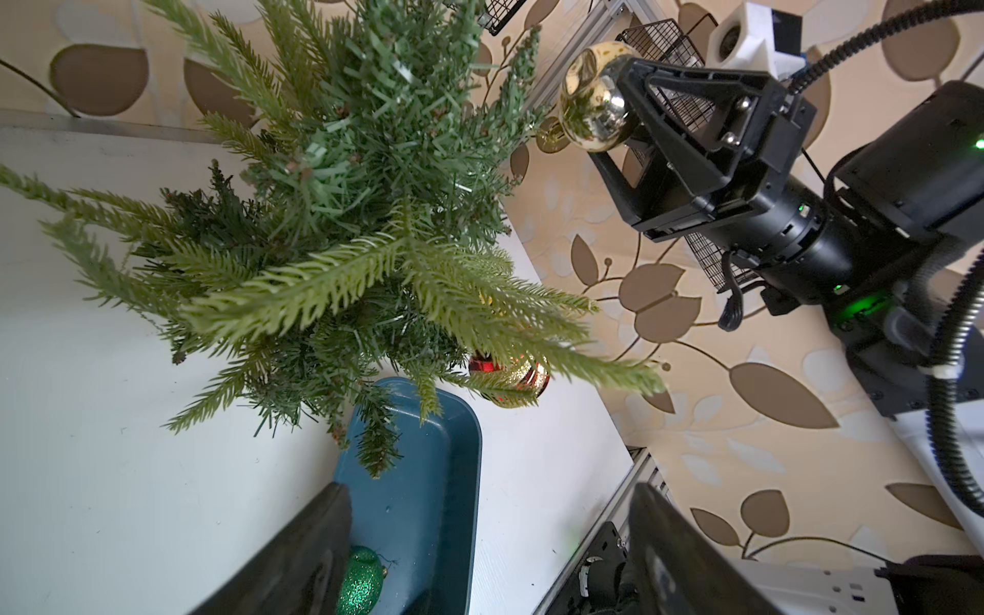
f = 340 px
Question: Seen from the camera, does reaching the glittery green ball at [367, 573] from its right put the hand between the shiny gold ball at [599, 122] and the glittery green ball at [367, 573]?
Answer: Yes

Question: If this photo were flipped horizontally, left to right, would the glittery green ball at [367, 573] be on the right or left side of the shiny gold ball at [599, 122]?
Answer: Right

